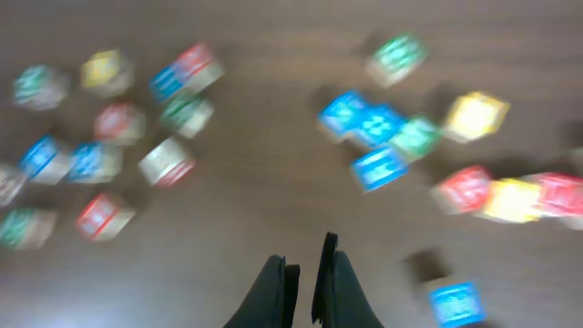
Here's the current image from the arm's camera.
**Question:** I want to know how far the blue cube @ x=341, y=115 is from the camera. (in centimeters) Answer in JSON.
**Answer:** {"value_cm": 27.5}

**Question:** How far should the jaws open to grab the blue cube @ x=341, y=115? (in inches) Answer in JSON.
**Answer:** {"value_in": 1.7}

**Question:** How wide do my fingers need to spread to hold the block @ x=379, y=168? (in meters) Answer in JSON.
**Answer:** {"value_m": 0.042}

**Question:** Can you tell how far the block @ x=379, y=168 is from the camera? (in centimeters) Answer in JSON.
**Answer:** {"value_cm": 26.7}

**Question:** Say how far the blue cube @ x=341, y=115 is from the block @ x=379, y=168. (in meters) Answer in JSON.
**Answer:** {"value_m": 0.060}

